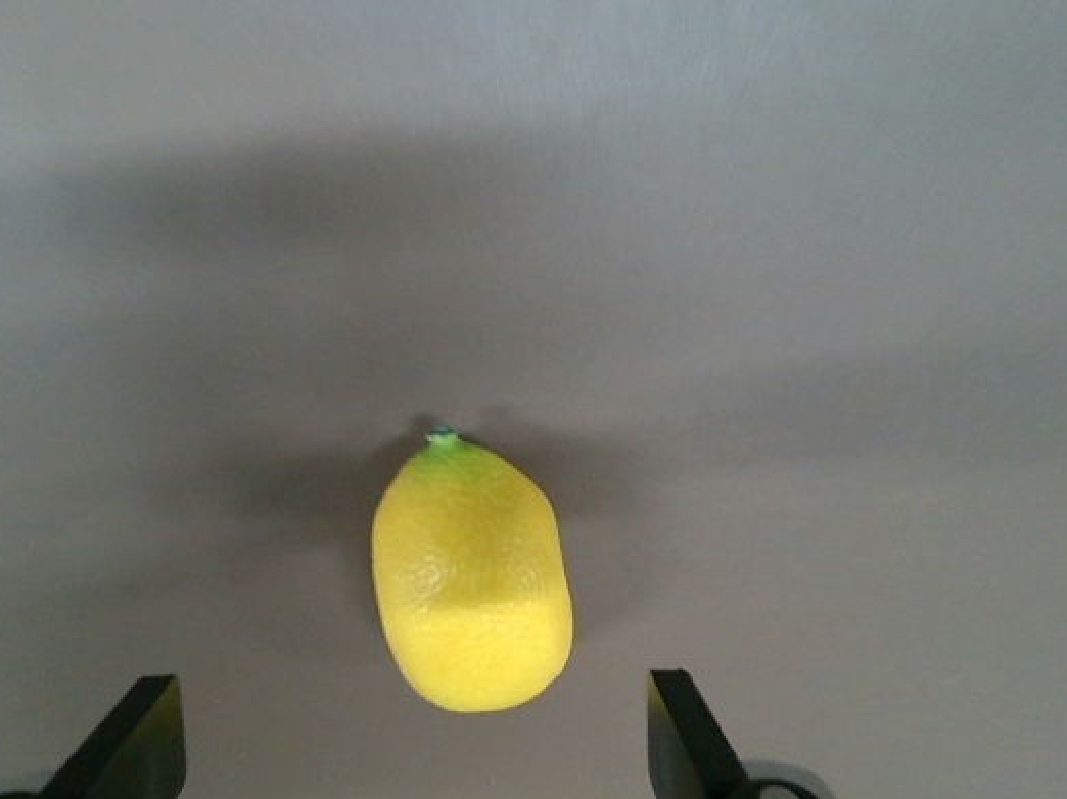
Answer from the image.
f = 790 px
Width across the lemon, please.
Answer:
About 5.4 cm.
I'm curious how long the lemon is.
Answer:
About 8.3 cm.
